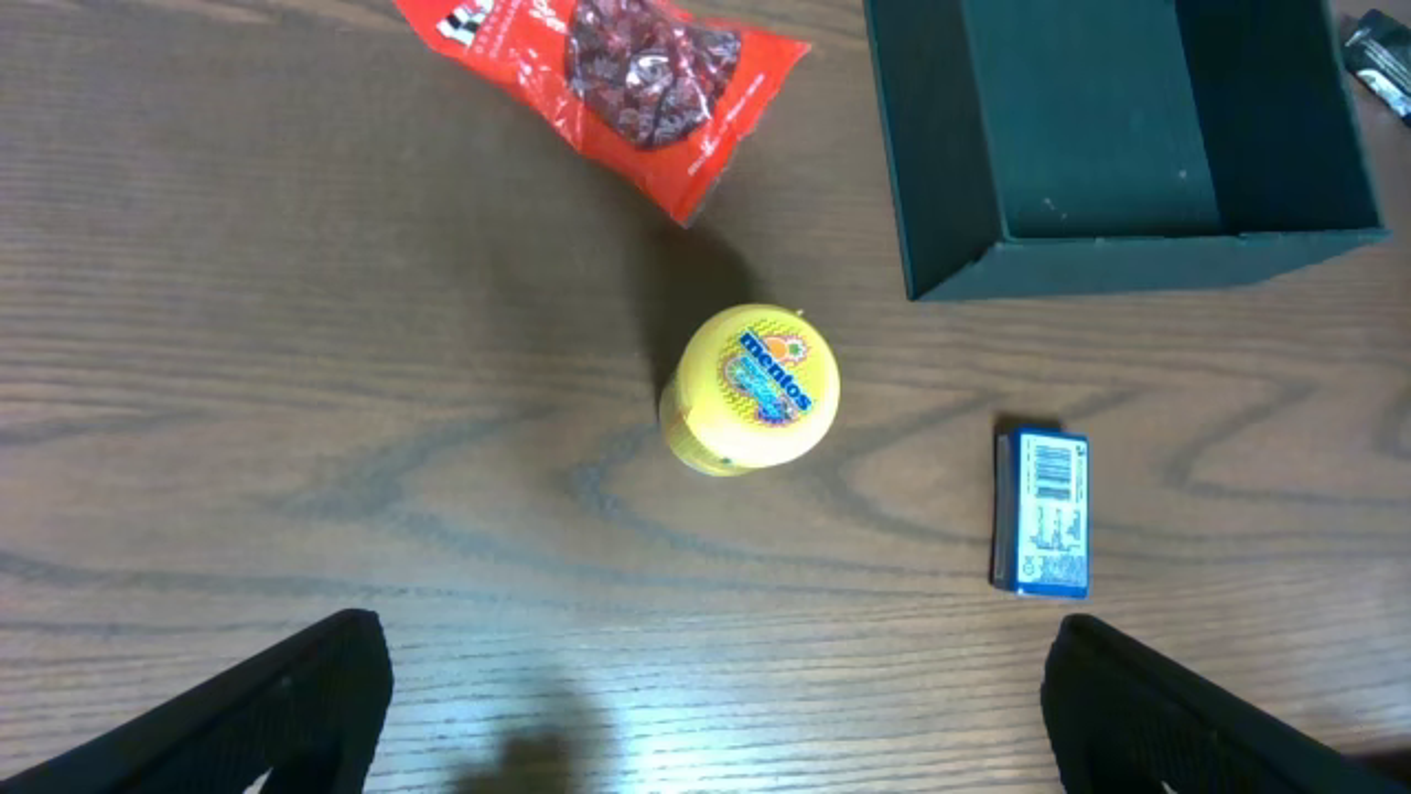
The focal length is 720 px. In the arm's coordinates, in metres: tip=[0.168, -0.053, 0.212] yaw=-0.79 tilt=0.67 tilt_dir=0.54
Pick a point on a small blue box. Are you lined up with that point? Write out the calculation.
Small blue box: pixel (1041, 455)
Going straight down, the gripper lands at: (610, 568)
Gap right in the picture ≈ 0.196 m
Gap up in the picture ≈ 0.053 m
Picture right, in the arm's axes = (cos(yaw), sin(yaw)) = (cos(-0.79), sin(-0.79)) = (0.704, -0.710)
Picture up, in the arm's axes = (-sin(yaw), cos(yaw)) = (0.710, 0.704)
Move = gap right × picture right + gap up × picture up = 0.196 × (0.704, -0.710) + 0.053 × (0.710, 0.704) = (0.176, -0.102) m
Target = tip + move = (0.168, -0.053) + (0.176, -0.102) = (0.344, -0.155) m
Distance to move = √(0.176² + (-0.102)²) = 0.203 m
Lined up (within 0.02 m)? 0.203 ≥ 0.02, so no
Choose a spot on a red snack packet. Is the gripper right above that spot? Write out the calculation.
Red snack packet: pixel (653, 84)
Going straight down, the gripper lands at: (610, 568)
Gap right in the picture ≈ 0.010 m
Gap up in the picture ≈ 0.213 m
Picture right, in the arm's axes = (cos(yaw), sin(yaw)) = (cos(-0.79), sin(-0.79)) = (0.704, -0.710)
Picture up, in the arm's axes = (-sin(yaw), cos(yaw)) = (0.710, 0.704)
Move = gap right × picture right + gap up × picture up = 0.010 × (0.704, -0.710) + 0.213 × (0.710, 0.704) = (0.158, 0.143) m
Target = tip + move = (0.168, -0.053) + (0.158, 0.143) = (0.326, 0.090) m
Distance to move = √(0.158² + 0.143²) = 0.213 m
Lined up (within 0.02 m)? 0.213 ≥ 0.02, so no
